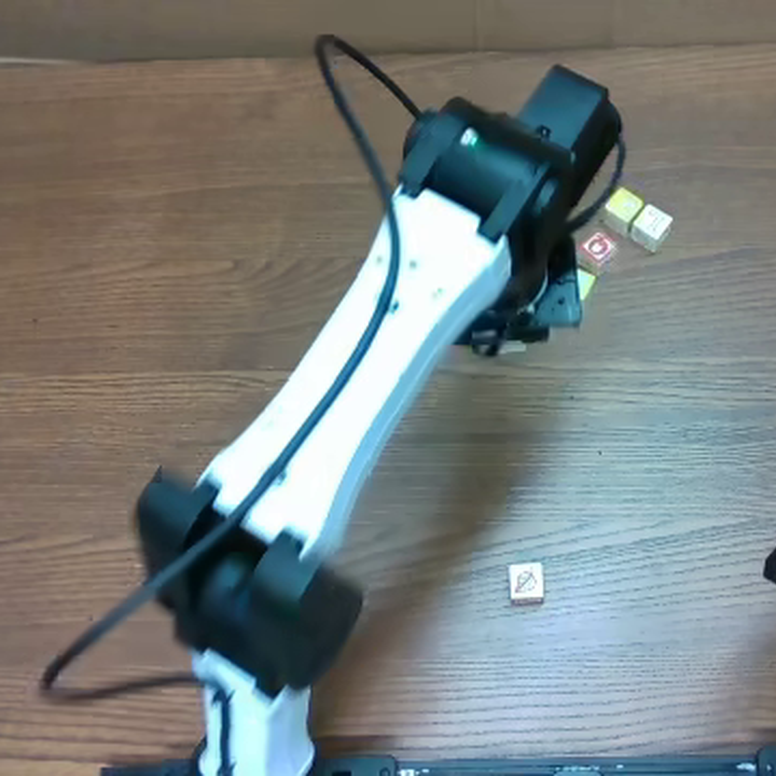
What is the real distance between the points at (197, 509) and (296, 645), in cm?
8.4
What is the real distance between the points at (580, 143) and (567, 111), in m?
0.024
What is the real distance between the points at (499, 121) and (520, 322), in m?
0.184
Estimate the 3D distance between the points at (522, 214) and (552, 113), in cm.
10.6
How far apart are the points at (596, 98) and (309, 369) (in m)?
0.240
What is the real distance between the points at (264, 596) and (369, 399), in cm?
10.3
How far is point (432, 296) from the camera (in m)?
0.480
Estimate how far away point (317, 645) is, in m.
0.499
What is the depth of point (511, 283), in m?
0.602
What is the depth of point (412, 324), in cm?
47.6
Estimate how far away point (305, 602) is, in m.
0.442
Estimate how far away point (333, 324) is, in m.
0.479
